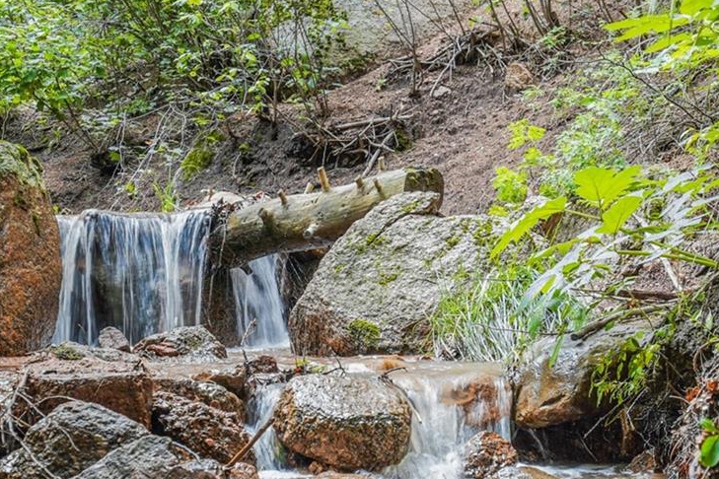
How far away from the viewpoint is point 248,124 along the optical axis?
1266 cm

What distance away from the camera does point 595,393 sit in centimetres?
566

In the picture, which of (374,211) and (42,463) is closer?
(42,463)

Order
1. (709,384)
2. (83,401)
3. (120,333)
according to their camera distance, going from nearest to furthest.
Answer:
1. (709,384)
2. (83,401)
3. (120,333)

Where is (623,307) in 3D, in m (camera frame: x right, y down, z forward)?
(1.47, 0.40, 5.26)

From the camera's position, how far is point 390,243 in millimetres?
8782

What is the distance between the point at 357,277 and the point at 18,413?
167 inches

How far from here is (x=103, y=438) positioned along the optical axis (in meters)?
4.60

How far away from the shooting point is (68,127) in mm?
12955

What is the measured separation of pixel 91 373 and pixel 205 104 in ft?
23.4

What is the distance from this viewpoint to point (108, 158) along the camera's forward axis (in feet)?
41.9

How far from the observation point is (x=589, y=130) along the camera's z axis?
8.04m

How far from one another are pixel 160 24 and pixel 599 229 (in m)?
10.0

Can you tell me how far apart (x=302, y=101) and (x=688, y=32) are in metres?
8.81

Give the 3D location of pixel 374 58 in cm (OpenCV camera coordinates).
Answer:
(17, -252, 1325)

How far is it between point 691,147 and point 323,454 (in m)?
2.83

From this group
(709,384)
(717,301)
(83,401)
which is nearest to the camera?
(709,384)

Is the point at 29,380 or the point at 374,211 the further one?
the point at 374,211

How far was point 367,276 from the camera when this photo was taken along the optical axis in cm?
869

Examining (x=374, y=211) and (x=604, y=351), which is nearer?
(x=604, y=351)

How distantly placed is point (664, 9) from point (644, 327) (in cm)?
484

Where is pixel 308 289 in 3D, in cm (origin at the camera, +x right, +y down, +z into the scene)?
(-52, 50, 896)

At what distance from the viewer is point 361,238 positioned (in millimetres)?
8967
